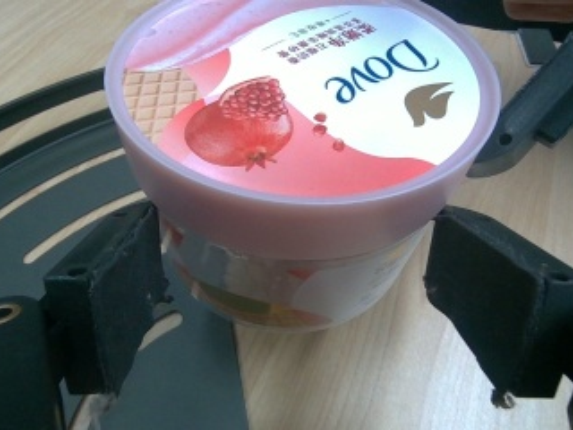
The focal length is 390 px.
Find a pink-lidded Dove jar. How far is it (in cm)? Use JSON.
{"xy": [305, 110], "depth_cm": 8.0}
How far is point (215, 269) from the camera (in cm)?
9.2
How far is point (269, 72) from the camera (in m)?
0.085
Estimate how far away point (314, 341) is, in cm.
17.3
